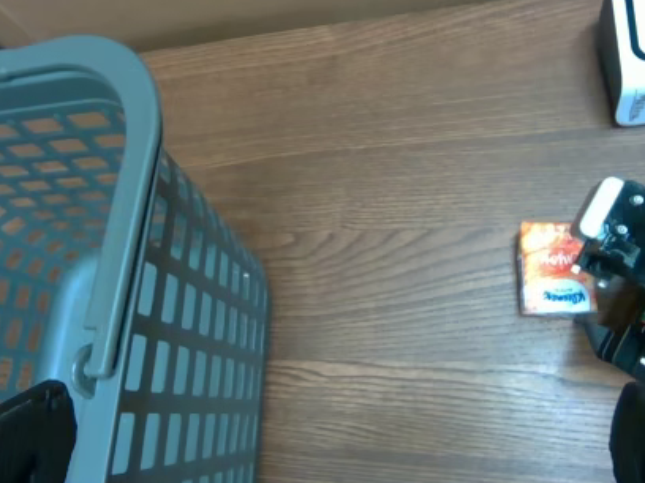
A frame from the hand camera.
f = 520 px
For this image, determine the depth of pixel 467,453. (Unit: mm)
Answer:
407 mm
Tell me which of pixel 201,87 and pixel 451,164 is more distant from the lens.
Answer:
pixel 201,87
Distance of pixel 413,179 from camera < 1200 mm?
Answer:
yep
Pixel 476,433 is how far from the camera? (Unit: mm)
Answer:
409 mm
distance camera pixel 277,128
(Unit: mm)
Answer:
559 mm
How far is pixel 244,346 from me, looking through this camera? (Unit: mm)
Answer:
393 mm
